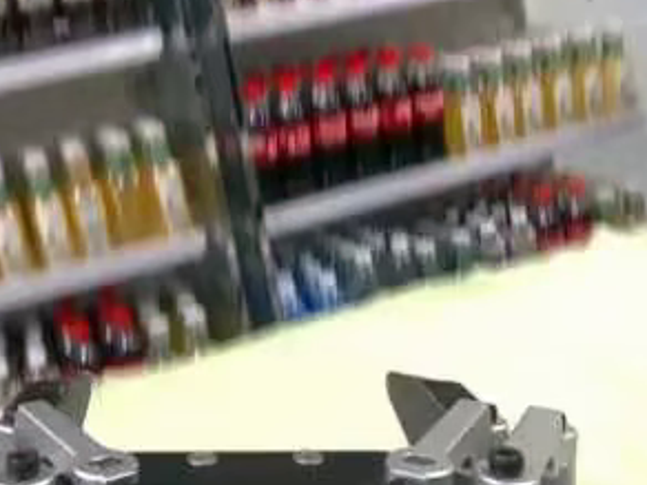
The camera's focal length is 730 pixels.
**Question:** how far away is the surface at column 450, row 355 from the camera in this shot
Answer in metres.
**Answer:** 0.493 m

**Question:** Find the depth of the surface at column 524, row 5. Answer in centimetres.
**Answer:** 150.3 cm

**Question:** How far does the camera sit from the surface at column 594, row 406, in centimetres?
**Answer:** 42.7 cm

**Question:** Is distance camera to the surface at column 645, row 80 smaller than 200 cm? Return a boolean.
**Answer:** True

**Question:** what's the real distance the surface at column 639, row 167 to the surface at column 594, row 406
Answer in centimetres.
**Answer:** 138.7 cm

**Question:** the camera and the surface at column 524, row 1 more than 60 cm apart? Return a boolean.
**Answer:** True

